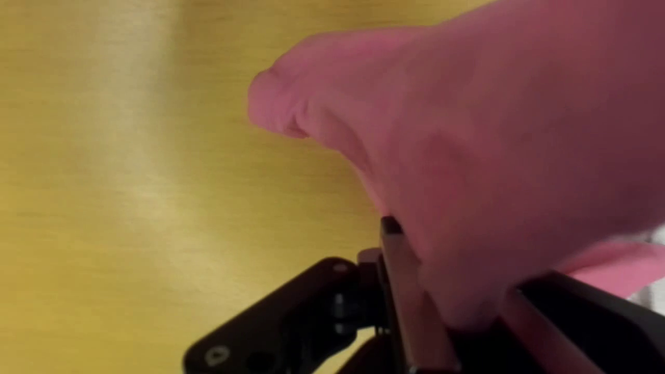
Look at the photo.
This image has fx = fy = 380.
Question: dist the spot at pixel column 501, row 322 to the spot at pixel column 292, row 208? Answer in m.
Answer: 0.236 m

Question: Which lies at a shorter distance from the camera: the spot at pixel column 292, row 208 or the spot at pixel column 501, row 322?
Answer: The spot at pixel column 501, row 322

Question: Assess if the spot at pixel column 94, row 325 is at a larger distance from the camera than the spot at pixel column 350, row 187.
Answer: Yes

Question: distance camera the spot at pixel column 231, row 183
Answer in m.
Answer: 0.315 m

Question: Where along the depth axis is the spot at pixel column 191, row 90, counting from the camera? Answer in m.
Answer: 0.299 m

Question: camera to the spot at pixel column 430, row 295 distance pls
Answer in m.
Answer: 0.097 m

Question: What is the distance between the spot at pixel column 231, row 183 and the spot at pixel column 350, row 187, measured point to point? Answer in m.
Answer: 0.099 m

